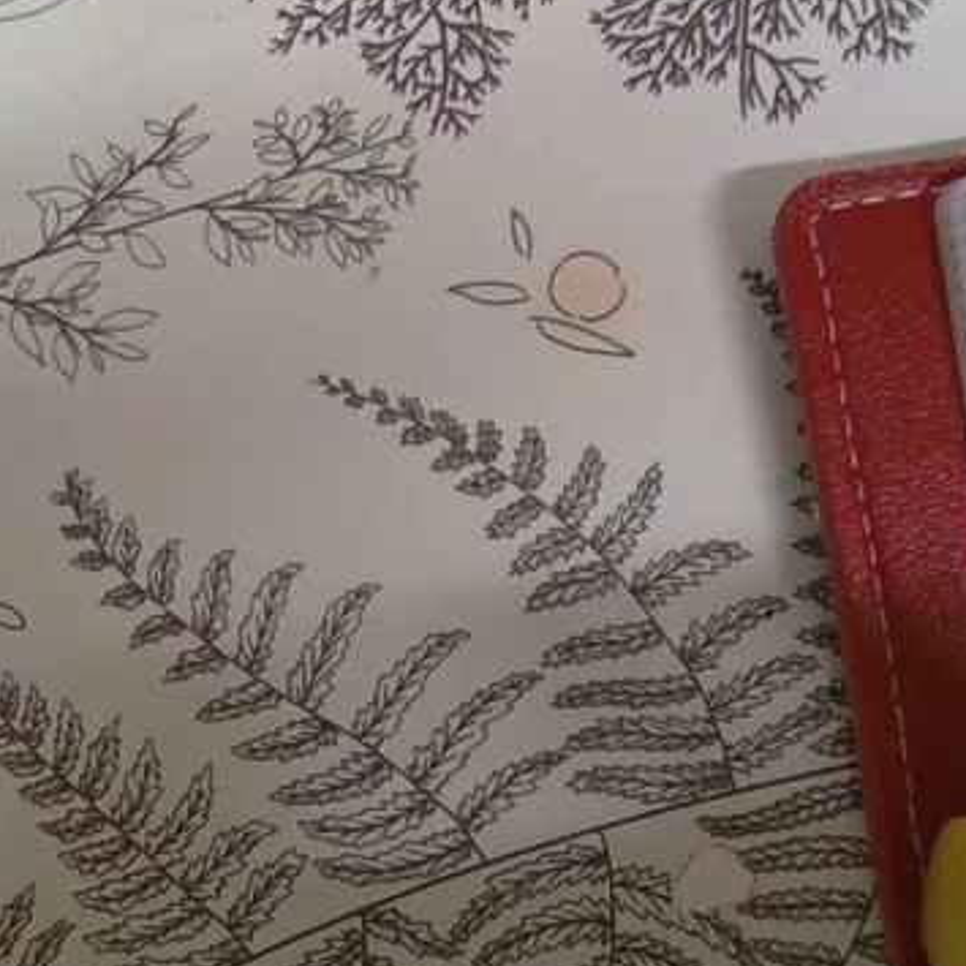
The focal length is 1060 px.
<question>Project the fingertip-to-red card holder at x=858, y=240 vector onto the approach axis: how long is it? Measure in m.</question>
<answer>~0.027 m</answer>
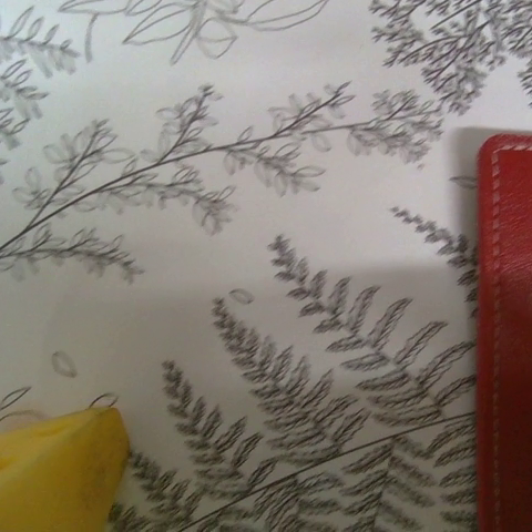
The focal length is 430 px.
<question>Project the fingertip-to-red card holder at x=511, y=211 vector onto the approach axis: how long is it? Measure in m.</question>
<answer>~0.023 m</answer>
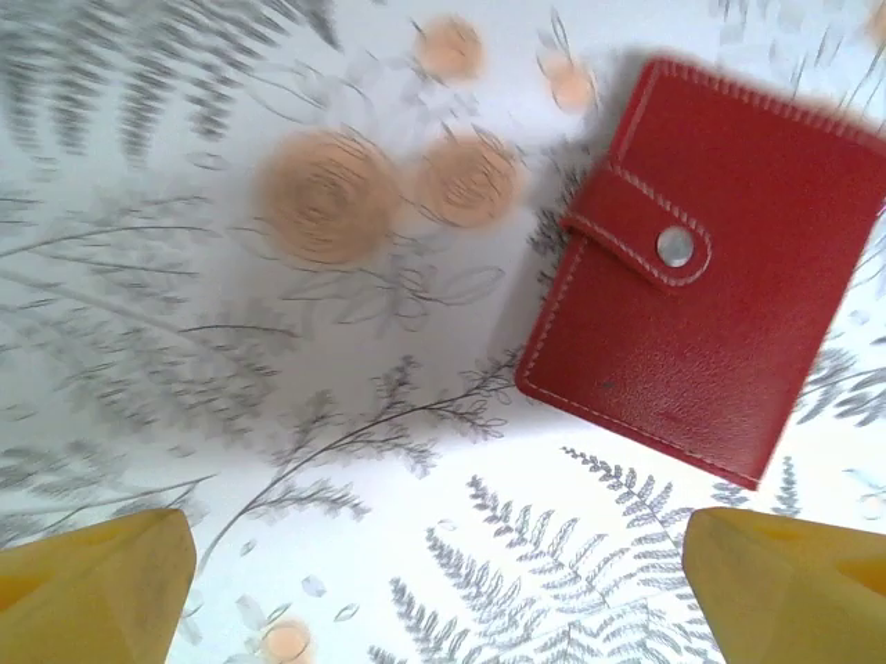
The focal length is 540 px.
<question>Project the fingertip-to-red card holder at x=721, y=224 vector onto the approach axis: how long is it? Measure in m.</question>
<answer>~0.075 m</answer>
